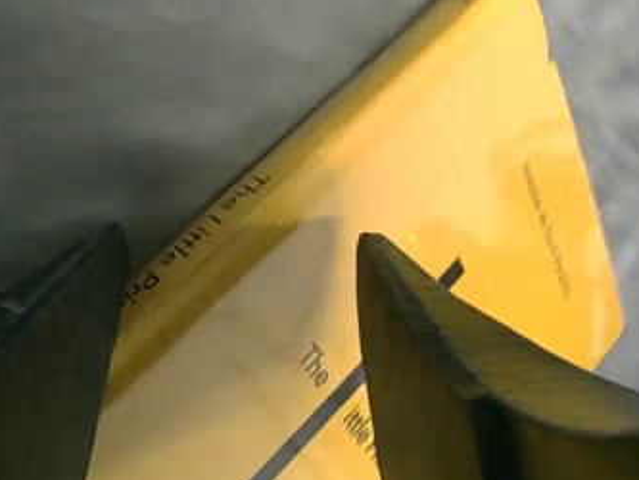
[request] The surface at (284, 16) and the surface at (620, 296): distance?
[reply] 197 mm
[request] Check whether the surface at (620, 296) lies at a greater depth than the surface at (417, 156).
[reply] yes
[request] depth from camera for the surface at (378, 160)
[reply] 169 mm
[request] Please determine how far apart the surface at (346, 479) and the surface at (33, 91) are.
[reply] 121 mm
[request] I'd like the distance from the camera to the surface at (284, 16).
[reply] 157 mm
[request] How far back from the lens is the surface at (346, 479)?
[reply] 193 mm
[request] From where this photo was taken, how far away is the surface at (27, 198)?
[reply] 136 mm
